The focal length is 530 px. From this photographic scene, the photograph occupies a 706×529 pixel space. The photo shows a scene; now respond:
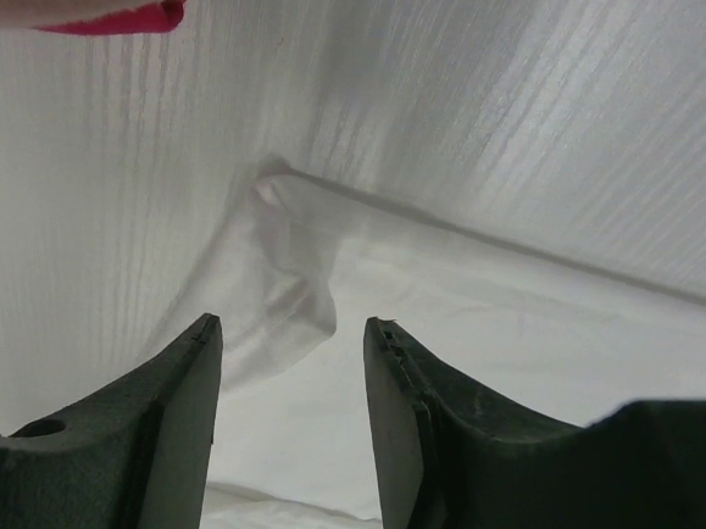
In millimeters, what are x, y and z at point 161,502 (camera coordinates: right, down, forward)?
(-28, 35, 76)

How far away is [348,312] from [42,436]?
0.141 metres

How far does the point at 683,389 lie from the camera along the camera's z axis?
0.728 ft

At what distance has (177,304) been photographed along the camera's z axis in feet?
0.646

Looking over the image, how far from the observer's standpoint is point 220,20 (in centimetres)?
12.3

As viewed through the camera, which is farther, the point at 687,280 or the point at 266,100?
the point at 687,280

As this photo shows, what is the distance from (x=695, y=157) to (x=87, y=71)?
0.535 ft

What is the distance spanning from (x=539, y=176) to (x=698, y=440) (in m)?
0.126

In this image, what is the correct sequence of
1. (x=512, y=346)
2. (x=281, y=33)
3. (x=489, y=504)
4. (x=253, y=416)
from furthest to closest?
(x=253, y=416)
(x=512, y=346)
(x=281, y=33)
(x=489, y=504)

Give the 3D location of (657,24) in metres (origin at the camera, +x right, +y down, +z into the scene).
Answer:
(0.068, -0.054, 0.123)

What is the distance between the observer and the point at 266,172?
0.503ft

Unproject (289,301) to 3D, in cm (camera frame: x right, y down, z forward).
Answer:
(-2.4, 1.4, 19.3)

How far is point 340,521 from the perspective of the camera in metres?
0.336

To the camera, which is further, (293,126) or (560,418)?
(560,418)

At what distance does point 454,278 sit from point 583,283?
0.042 m

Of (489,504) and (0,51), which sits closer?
(489,504)

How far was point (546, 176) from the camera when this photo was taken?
15.2cm

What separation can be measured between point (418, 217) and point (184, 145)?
0.073 meters

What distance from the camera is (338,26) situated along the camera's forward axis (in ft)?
0.406

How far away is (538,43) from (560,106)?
0.060 feet

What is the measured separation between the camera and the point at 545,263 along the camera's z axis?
0.175 metres

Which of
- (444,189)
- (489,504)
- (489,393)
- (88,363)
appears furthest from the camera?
(88,363)

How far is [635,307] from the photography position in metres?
0.188
